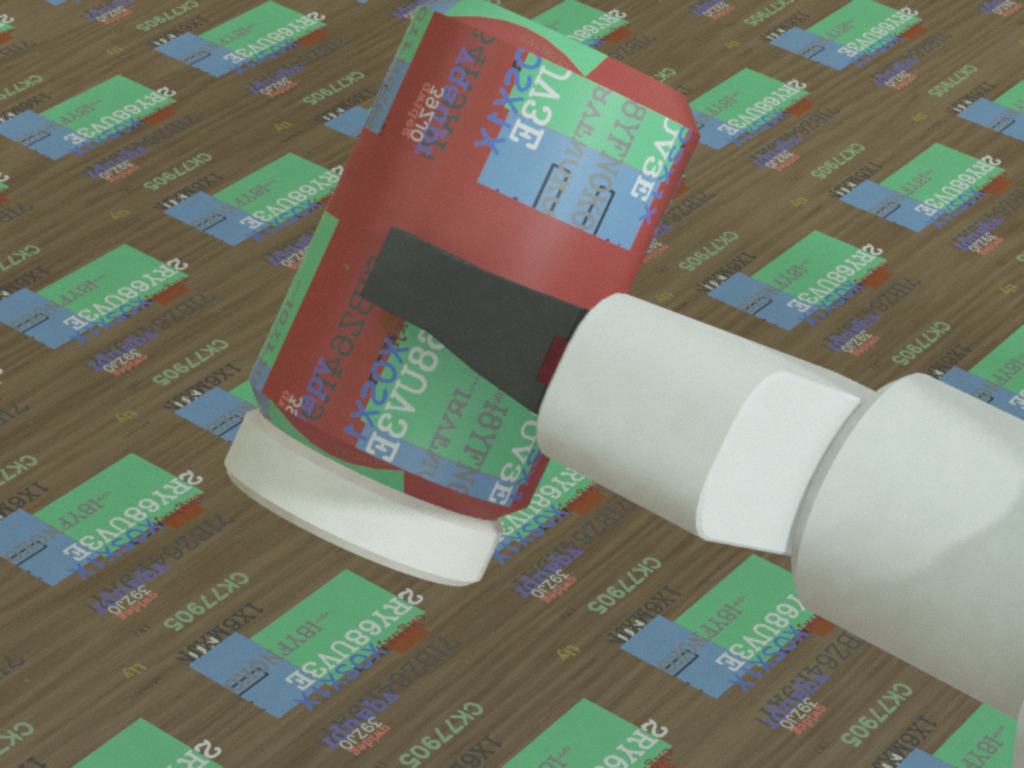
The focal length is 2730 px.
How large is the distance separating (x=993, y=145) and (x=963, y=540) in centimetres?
174.9

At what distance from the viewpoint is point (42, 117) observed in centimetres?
214.0

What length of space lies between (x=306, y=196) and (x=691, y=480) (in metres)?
1.62

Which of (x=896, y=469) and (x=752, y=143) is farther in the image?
(x=752, y=143)

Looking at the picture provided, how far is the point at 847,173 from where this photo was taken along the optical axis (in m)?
2.14

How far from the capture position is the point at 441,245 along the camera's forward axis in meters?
0.53

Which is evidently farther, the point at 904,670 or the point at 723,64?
the point at 723,64

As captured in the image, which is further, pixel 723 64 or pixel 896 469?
pixel 723 64

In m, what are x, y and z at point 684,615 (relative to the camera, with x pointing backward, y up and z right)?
(-1.679, -0.142, 0.106)

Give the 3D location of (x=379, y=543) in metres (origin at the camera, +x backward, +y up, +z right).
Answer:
(-0.542, -0.032, -0.026)

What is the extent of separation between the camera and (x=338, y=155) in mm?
2119

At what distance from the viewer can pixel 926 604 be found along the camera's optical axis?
491 millimetres

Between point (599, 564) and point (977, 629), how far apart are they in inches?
48.51

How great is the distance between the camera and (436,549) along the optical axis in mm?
547

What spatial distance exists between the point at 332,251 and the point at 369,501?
0.05 meters

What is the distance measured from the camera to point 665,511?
47.2cm

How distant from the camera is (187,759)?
1.55 m
